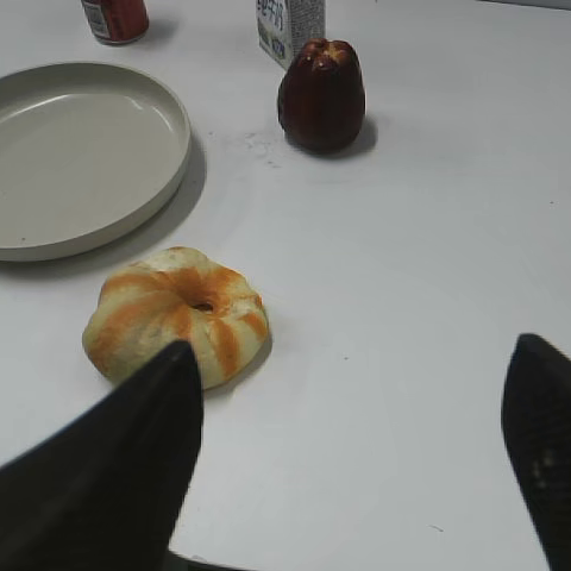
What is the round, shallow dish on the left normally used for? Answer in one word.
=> Serving
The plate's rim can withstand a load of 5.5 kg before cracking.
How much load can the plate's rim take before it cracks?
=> The plate's rim can take 5.5 kg before it cracks.
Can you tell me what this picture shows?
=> A robot gripper is over a white table holding a bread-like ring with orange stripes, a dark red apple-like fruit, a pale round plate, a carton and a red can.
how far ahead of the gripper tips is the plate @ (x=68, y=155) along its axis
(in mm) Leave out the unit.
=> 379
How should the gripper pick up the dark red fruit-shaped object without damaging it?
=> Grip its sides gently.
